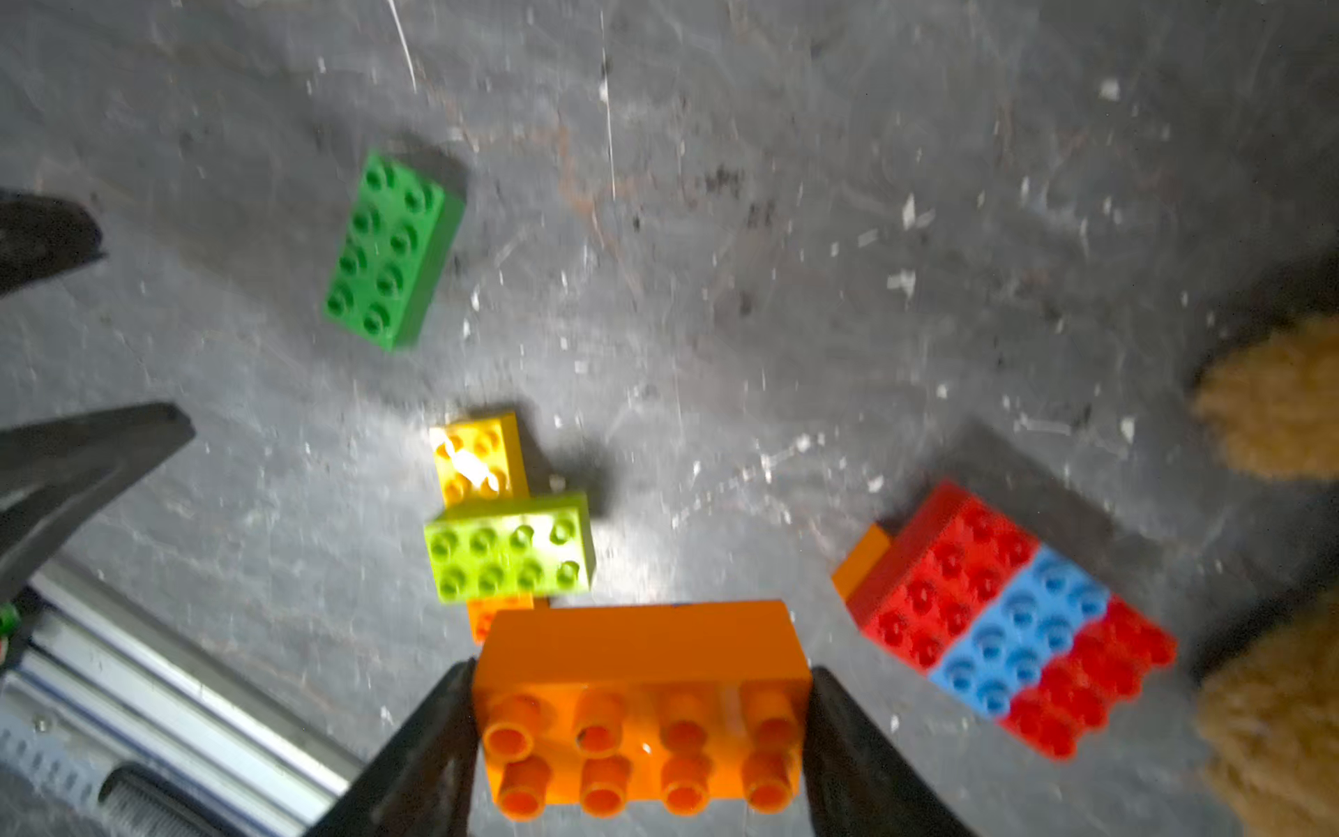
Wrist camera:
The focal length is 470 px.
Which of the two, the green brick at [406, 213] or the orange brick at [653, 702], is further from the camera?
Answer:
It would be the green brick.
